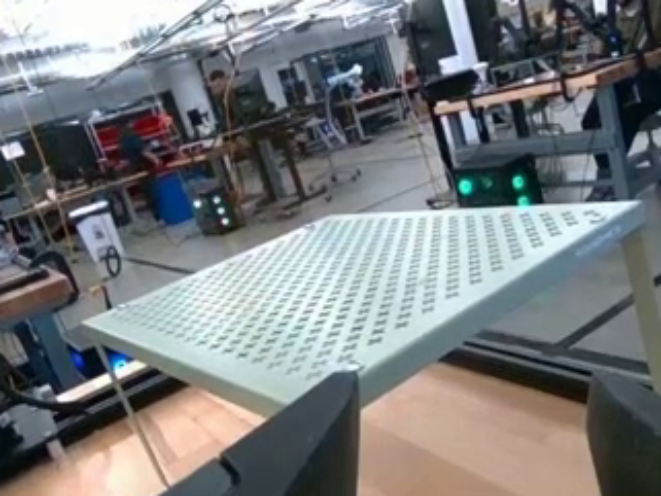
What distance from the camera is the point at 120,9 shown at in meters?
4.54

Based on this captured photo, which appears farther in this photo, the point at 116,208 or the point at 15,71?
the point at 116,208

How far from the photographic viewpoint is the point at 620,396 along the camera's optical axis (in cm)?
8.8

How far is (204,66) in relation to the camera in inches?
188.31

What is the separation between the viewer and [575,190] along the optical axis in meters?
3.44

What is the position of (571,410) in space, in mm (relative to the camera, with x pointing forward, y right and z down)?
(451, 171, 116)

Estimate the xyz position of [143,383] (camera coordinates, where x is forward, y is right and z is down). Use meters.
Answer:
(0.766, -0.204, 0.152)

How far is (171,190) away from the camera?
4.93 meters

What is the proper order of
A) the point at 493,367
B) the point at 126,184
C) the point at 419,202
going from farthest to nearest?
the point at 126,184 → the point at 419,202 → the point at 493,367

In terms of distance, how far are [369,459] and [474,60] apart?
3.49m

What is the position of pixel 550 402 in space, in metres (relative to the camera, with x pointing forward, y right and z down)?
(0.472, 0.163, 0.114)

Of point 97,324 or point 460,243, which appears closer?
point 460,243

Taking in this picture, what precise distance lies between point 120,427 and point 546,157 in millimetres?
3135

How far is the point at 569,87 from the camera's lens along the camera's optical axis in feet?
10.05

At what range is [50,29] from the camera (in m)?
4.48

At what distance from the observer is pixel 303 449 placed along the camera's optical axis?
75mm

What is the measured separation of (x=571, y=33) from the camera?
3.28 metres

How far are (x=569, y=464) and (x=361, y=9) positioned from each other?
4.68m

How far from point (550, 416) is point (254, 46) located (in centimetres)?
465.4

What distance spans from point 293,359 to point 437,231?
0.16m

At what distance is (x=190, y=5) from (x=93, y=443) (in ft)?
14.31

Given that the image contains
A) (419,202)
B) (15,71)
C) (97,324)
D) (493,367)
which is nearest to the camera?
(97,324)
